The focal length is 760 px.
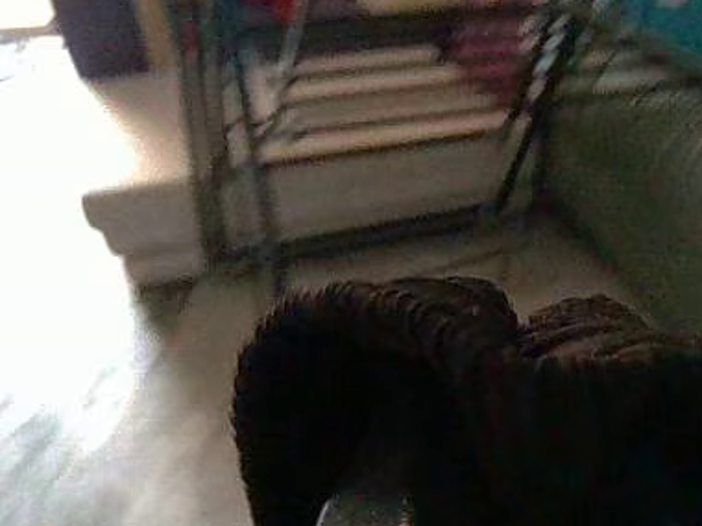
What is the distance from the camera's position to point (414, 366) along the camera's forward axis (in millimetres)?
70

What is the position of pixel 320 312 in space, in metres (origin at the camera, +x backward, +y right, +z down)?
(-0.073, -0.003, 0.005)

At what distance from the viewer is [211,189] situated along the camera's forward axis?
1212mm

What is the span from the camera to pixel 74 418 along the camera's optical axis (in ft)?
3.51

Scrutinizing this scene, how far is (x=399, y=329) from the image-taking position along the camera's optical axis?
6.7 centimetres

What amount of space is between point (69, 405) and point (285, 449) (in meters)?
1.09

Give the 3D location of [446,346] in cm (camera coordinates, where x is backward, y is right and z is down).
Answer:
(-6.4, 0.8, 0.7)

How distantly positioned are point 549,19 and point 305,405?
3.779 ft

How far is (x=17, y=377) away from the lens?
1.14 metres

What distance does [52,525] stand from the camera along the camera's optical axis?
0.92 metres

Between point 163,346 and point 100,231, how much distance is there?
0.684ft

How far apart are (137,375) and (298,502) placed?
3.610 ft

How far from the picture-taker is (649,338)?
0.220 feet

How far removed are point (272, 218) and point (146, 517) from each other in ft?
1.47

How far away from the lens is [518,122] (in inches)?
51.87

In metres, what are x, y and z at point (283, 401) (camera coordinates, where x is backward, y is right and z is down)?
(-0.078, -0.007, 0.014)

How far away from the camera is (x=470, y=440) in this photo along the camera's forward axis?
0.06 m
